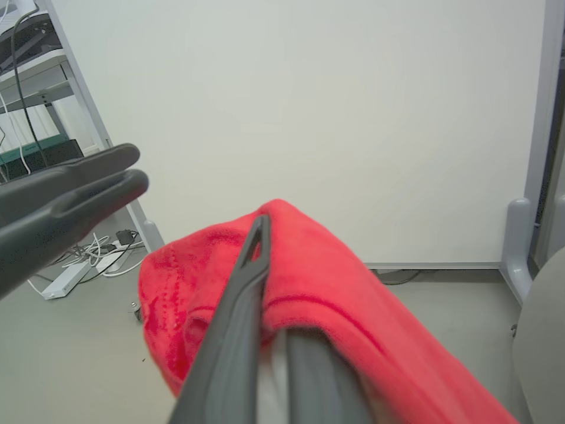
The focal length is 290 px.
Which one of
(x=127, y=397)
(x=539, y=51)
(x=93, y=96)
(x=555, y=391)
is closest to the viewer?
(x=555, y=391)

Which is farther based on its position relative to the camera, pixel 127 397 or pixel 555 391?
pixel 127 397

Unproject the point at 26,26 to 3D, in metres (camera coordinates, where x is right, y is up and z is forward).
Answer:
(-0.734, 0.532, 0.764)

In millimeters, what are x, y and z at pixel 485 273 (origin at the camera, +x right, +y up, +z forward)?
(527, -160, 748)

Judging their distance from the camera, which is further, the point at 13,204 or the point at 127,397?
the point at 127,397

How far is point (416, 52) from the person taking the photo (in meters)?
0.510

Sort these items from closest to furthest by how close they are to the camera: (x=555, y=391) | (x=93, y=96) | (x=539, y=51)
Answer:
(x=555, y=391)
(x=539, y=51)
(x=93, y=96)

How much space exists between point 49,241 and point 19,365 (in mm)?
1081

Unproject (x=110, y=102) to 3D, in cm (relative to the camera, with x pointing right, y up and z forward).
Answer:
(-44.7, 28.6, 72.8)

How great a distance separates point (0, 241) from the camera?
3.47 inches

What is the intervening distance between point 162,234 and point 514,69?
3.135 feet

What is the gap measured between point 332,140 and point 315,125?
0.157 feet

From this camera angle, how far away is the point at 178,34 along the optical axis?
601mm

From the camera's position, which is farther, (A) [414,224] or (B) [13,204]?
(A) [414,224]

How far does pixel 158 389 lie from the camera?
649 mm

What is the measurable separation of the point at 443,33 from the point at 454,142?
19.7 centimetres

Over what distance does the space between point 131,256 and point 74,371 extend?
1.815 ft

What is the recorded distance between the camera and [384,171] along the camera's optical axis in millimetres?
634

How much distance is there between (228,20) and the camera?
0.563 meters

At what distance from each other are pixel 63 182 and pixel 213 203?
2.254 ft

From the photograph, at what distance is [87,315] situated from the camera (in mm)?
940

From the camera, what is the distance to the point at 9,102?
939mm

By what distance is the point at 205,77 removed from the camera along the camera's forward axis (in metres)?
0.632
